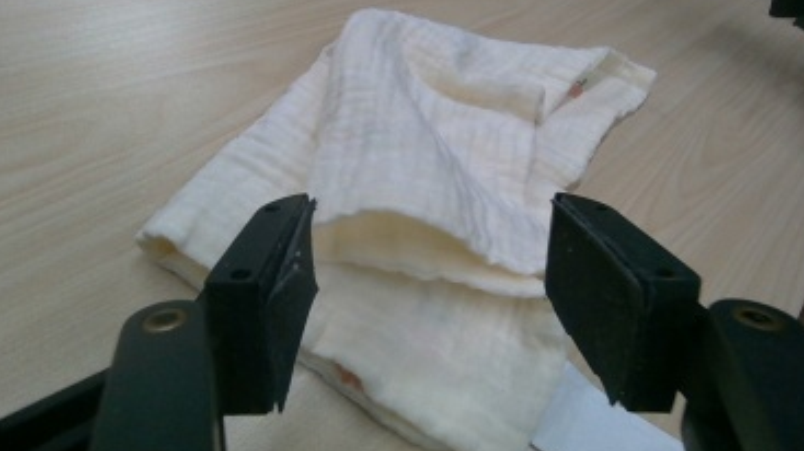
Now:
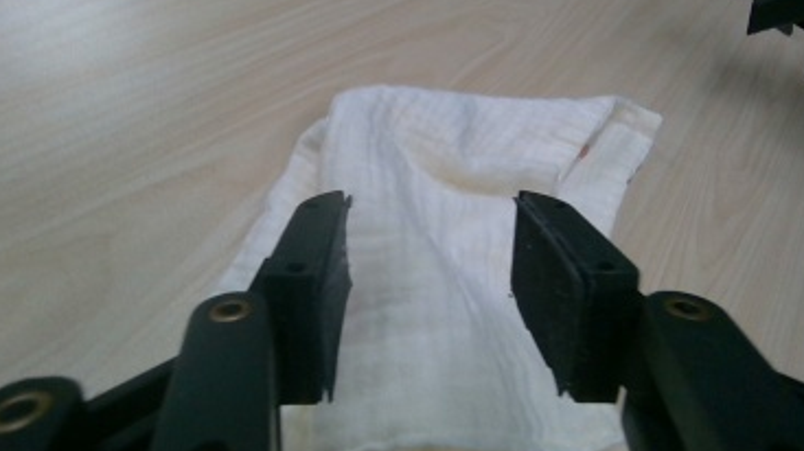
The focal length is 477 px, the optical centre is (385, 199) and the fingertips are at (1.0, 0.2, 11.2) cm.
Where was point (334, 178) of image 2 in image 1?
[346, 72]
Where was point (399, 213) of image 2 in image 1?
[397, 98]
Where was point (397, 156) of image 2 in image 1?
[400, 60]
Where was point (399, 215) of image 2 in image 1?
[397, 99]
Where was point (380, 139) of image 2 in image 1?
[385, 41]
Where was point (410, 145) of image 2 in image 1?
[414, 60]
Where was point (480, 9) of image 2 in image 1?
out of view
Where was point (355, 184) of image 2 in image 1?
[359, 73]
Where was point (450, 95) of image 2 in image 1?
[454, 28]
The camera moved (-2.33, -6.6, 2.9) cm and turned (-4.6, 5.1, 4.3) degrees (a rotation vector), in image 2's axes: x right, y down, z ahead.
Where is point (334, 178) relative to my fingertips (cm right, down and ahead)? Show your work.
In image 1: (346, 72)
Lens distortion: small
With the camera's turn undone = (346, 72) rotated by (4.6, -5.1, -4.3) degrees = (290, 33)
Disparity in y = 33 - 178 = -145 px
Pixels from centre = 33 - 199 = -166 px
Depth = (focal length · move down - pixels from centre · move ahead) / disparity = (477 · (-6.6) - (-166) · 2.9) / (-145) = (-3148.2 - (-481.4)) / (-145) = -2666.8 / (-145) = 18.4 cm
Right of the camera = (x - centre x) · depth / focal length = (334 - 385) · 18.4 / 477 = -2.0 cm
Down from the camera = (y - centre y) · depth / focal length = (178 - 199) · 18.4 / 477 = -0.8 cm
From the fingertips = (right, down, depth) - fingertips = (-2.0, -0.8, 18.4) - (1.0, 0.2, 11.2) = (-3.0, -1.0, 7.2) cm
Is that point where the fingertips would close? no
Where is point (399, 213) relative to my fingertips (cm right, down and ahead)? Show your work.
In image 1: (397, 98)
Lens distortion: small
With the camera's turn undone = (397, 98) rotated by (4.6, -5.1, -4.3) degrees = (345, 58)
Disparity in y = 58 - 213 = -155 px
Pixels from centre = 58 - 199 = -141 px
Depth = (focal length · move down - pixels from centre · move ahead) / disparity = (477 · (-6.6) - (-141) · 2.9) / (-155) = (-3148.2 - (-408.9)) / (-155) = -2739.3 / (-155) = 17.7 cm
Right of the camera = (x - centre x) · depth / focal length = (399 - 385) · 17.7 / 477 = 0.5 cm
Down from the camera = (y - centre y) · depth / focal length = (213 - 199) · 17.7 / 477 = 0.5 cm
From the fingertips = (right, down, depth) - fingertips = (0.5, 0.5, 17.7) - (1.0, 0.2, 11.2) = (-0.5, 0.3, 6.5) cm
Is that point where the fingertips would close? no
